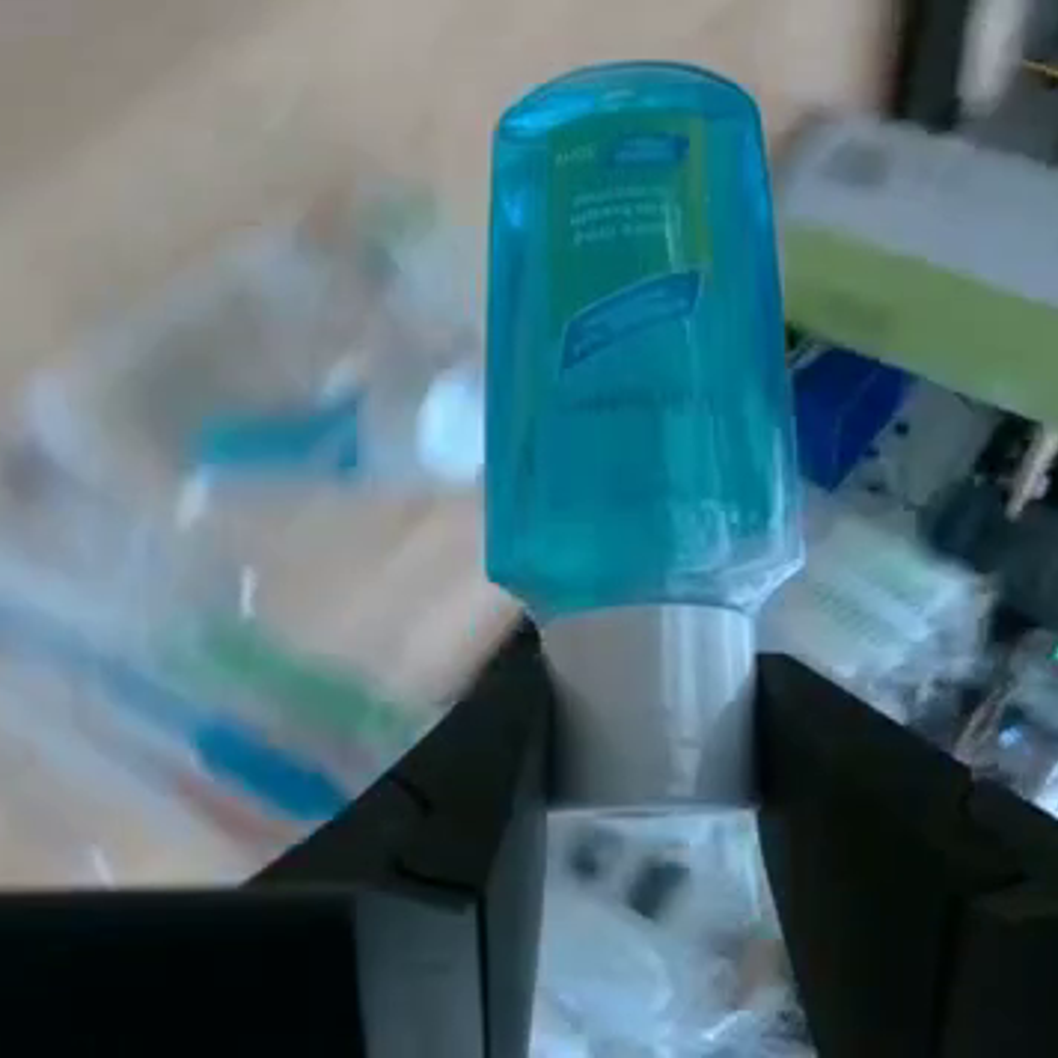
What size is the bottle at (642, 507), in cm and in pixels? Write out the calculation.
Actual span: about 7.6 cm
Edge pixels: (620, 63), (657, 799)
Apparent span = sqrt((657 - 620)^2 + (799 - 63)^2) = 737 px
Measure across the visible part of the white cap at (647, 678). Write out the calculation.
Actual span: about 1.9 cm
Edge pixels: (647, 607), (647, 803)
Apparent span = 803 - 607 = 196 px
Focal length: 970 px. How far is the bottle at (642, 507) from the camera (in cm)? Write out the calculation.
Distance from the camera = focal length * actual span / apparent span = 970 * 7.6 / 737 = 10.0 cm
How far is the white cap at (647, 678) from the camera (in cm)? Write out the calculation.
Distance from the camera = focal length * actual span / apparent span = 970 * 1.9 / 196 = 9.4 cm
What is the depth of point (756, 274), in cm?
10.1
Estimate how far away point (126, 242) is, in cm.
22.2
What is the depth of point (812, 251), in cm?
45.7
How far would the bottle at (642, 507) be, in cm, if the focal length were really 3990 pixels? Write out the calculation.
Distance from the camera = focal length * actual span / apparent span = 3990 * 7.6 / 737 = 41.1 cm
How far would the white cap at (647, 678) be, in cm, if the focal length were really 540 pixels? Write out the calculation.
Distance from the camera = focal length * actual span / apparent span = 540 * 1.9 / 196 = 5.2 cm
